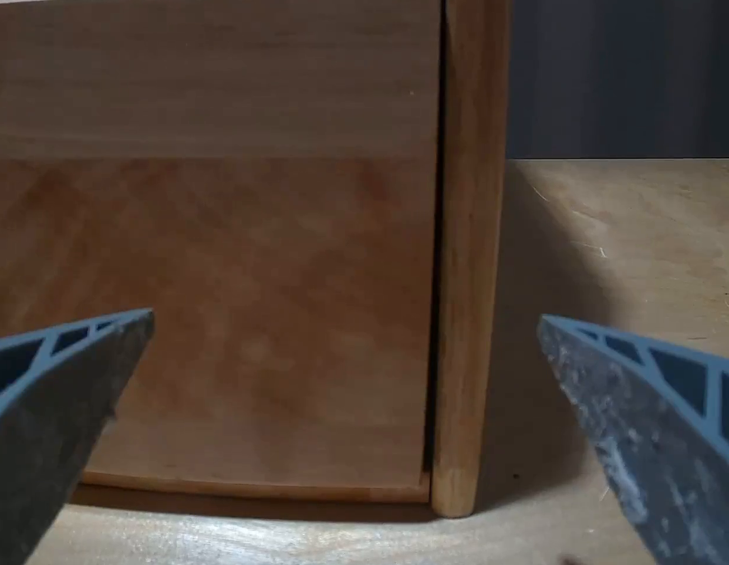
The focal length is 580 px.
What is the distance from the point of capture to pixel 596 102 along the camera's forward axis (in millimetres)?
967

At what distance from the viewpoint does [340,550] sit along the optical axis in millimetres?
174

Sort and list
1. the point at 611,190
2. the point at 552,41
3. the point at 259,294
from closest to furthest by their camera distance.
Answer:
the point at 259,294 → the point at 611,190 → the point at 552,41

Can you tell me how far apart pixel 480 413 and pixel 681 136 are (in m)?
1.046

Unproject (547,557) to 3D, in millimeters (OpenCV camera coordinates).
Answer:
(52, 80, 170)

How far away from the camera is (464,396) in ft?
0.527

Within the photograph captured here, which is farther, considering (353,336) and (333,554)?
(333,554)

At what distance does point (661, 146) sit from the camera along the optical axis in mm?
1013

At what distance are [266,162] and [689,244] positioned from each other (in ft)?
1.003

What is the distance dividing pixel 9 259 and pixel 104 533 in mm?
89

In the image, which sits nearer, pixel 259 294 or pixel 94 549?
pixel 259 294

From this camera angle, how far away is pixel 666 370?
8.7 cm

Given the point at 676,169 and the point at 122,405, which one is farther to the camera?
the point at 676,169

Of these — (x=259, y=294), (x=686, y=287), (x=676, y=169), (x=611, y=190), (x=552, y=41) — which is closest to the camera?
(x=259, y=294)

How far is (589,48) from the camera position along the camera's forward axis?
917mm

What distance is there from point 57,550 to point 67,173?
0.376ft

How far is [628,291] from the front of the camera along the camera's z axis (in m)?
0.295

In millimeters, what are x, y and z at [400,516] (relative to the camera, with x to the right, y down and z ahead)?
(11, 72, 184)

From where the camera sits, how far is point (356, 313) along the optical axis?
0.480ft

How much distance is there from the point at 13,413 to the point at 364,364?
0.308 ft

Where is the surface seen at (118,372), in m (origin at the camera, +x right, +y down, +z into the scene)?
(-0.041, 0.016, 0.097)

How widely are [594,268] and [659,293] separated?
0.118ft

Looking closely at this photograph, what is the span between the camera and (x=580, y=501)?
18.7 centimetres
